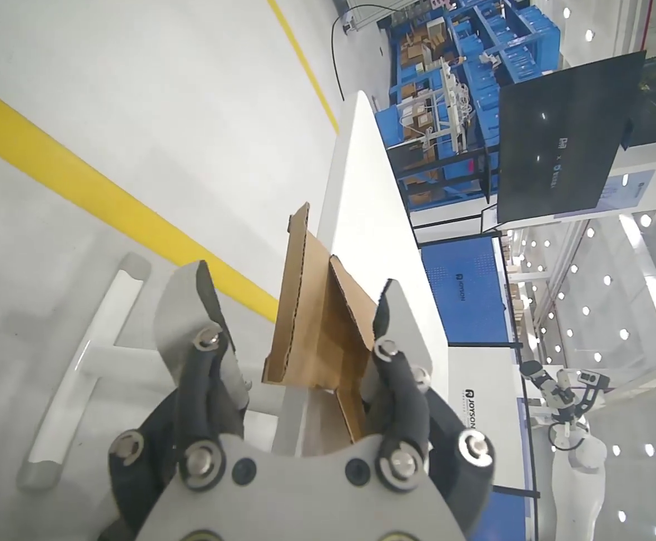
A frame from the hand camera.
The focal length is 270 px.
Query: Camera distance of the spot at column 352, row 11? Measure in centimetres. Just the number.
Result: 240.1
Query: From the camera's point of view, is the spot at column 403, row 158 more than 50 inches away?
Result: yes
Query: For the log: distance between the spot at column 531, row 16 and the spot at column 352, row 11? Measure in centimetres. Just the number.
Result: 296.6
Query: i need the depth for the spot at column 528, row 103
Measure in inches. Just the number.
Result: 72.1
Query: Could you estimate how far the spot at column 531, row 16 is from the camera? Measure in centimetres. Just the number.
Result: 352.8
